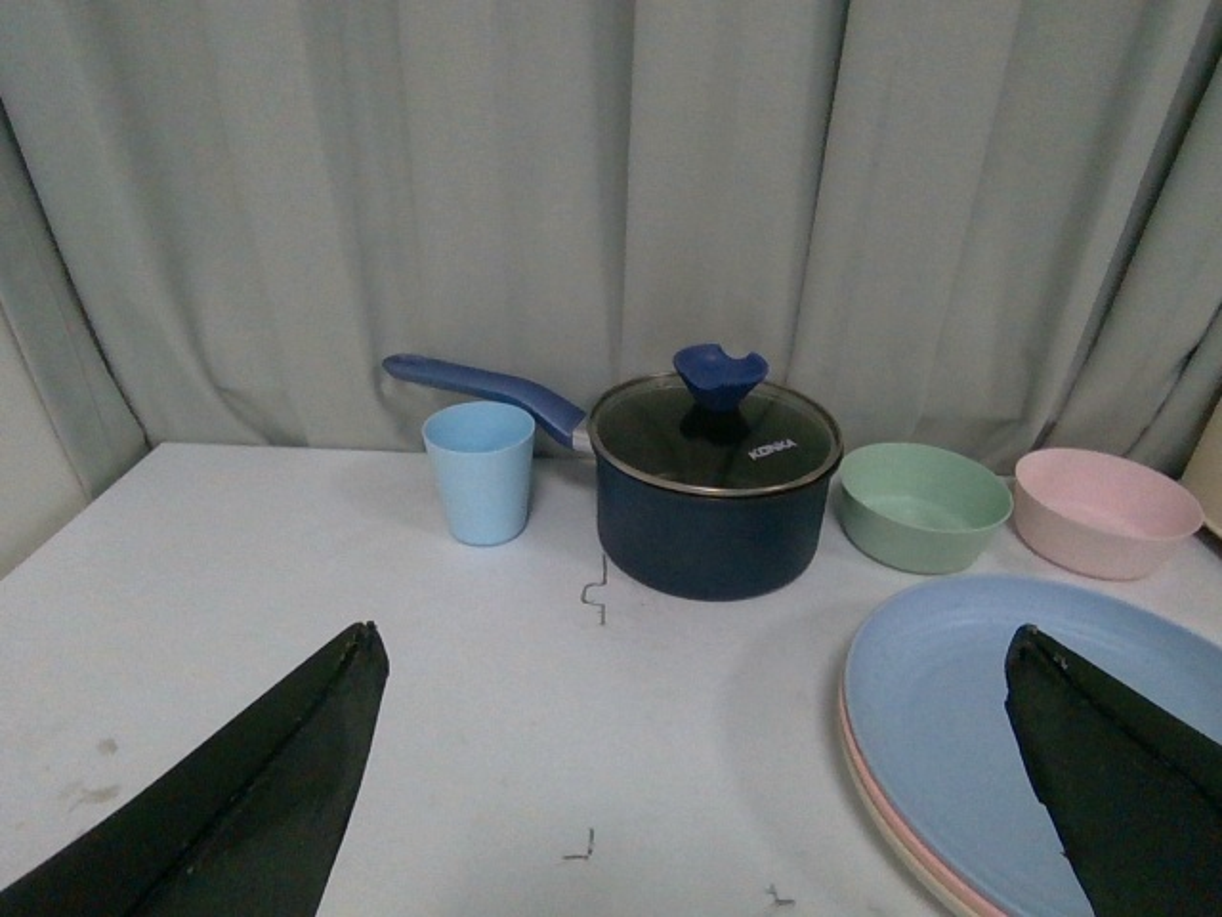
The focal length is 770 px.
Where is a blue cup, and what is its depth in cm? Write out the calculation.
Position in the image: (493, 507)
Edges: (478, 402), (478, 545)
Span in the image = 545 − 402 = 143 px
Real span ≈ 10.4 cm
Distance from the camera = focal length × real span ÷ span in the image = 770 × 10.4 ÷ 143 = 56.0 cm
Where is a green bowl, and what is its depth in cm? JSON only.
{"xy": [919, 507], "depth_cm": 60.1}
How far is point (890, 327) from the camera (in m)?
0.56
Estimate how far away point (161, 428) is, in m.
0.66
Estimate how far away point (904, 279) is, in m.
0.54
